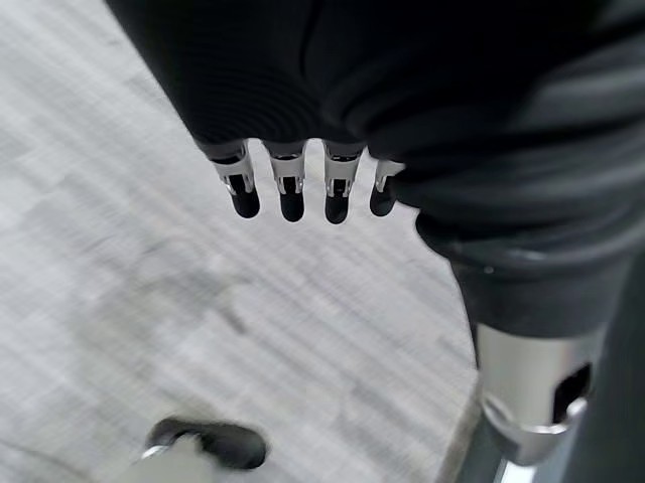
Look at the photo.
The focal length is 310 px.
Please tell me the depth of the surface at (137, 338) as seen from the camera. 53.8cm
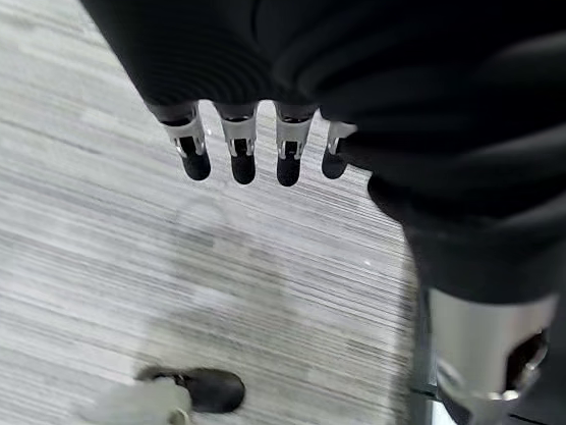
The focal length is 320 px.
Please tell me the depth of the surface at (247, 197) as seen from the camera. 71.3cm
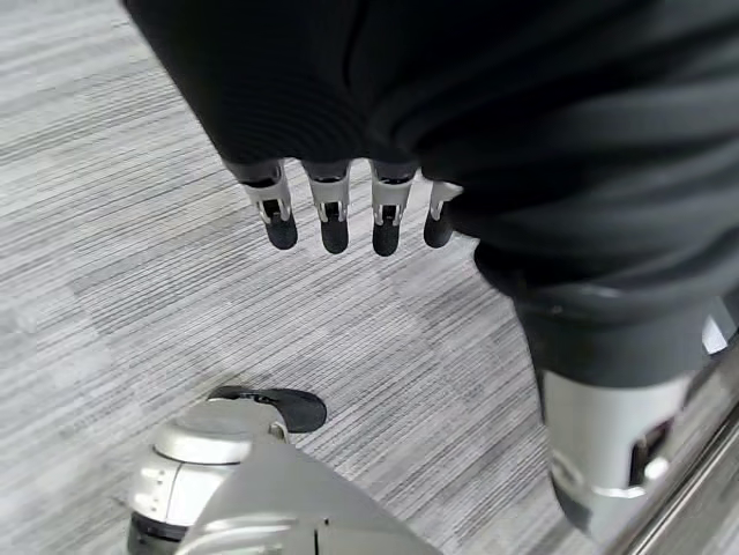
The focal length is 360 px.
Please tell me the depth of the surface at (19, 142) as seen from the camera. 56.2cm
